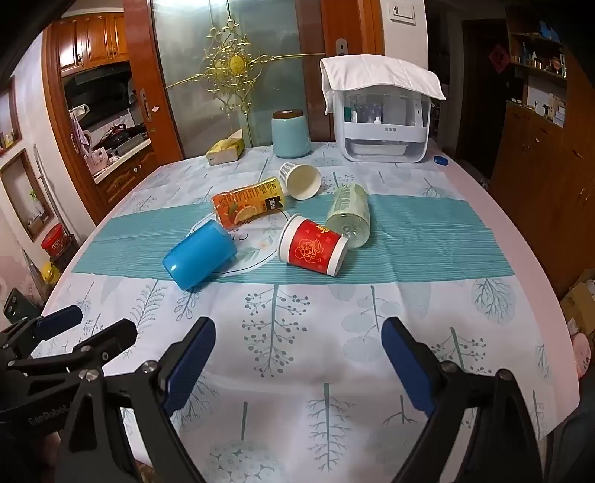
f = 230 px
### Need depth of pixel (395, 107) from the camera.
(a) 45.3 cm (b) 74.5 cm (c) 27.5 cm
a

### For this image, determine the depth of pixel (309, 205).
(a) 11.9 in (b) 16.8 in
b

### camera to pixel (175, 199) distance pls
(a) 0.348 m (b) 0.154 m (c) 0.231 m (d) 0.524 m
d

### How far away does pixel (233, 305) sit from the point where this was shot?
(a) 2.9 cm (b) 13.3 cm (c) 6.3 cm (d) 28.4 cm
d

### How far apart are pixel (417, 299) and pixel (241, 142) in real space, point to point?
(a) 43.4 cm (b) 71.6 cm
b

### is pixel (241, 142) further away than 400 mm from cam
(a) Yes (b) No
a

